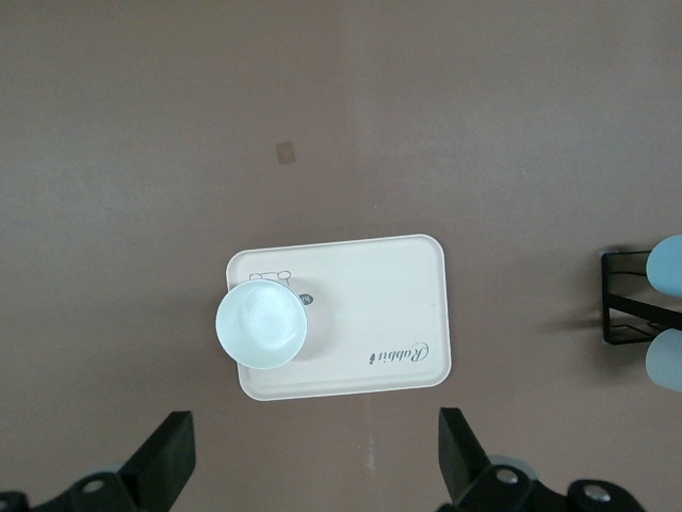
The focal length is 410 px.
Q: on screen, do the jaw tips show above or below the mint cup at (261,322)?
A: The jaw tips appear below the mint cup at (261,322) in the image.
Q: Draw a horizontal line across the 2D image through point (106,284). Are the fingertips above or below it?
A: The fingertips appear below point (106,284) in the 2D image.
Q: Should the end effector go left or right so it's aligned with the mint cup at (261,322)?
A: To bring the tool in line with the mint cup at (261,322), nudge it left.
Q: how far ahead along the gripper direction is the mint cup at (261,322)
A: The along-axis distance from the fingertips to the mint cup at (261,322) works out to 41.0 centimeters.
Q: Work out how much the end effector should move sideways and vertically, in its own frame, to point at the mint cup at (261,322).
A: To center the mint cup at (261,322) on the tool axis, the gripper moves 10.6 centimeters left and 6.1 centimeters down.
